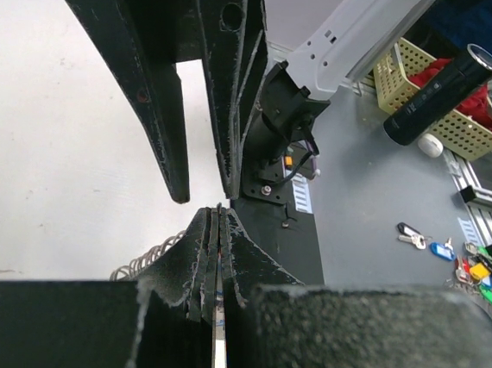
width of the black cylinder @ (470, 69) less than 5 cm? Format: JSON
=> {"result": false}
Given the location of the blue tag @ (440, 250), what camera-frame translation (left/right, up/down, forward/back) would bring the black cylinder @ (470, 69) to it? [cm] Roughly is fine. Use signs: + is right and up and forward. Format: JSON
=> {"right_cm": -5, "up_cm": -31, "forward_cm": 0}
Hey, how would you shift the yellow basket @ (469, 140) so it ends up where the blue tag @ (440, 250) is? Use the camera's left/right, up/down and forward/back. [cm] Roughly is fine. Count right and up and forward as positive. Format: JSON
=> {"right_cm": -17, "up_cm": -20, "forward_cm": -19}
